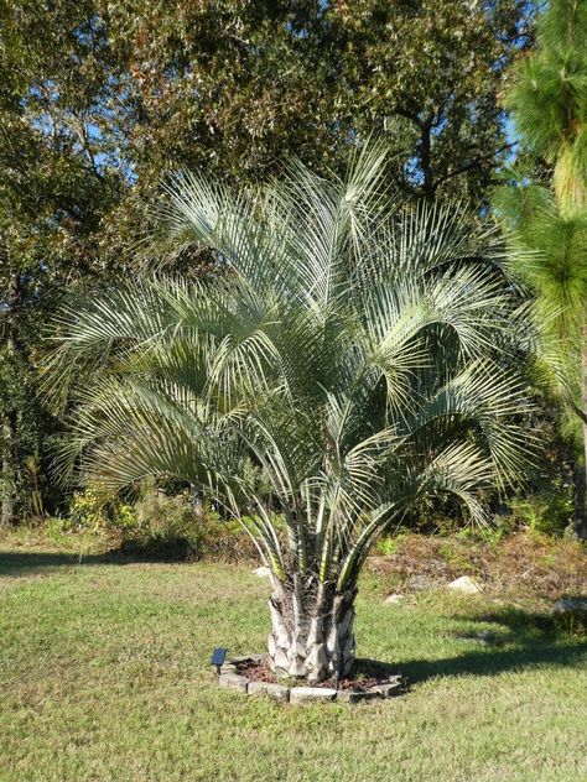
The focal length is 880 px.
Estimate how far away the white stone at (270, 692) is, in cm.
605.3
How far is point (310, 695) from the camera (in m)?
5.961
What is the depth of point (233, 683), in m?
6.254
